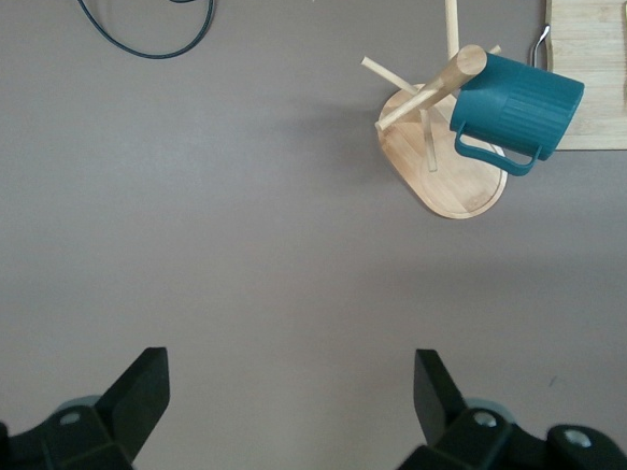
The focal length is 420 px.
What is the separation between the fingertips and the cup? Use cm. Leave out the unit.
31.7

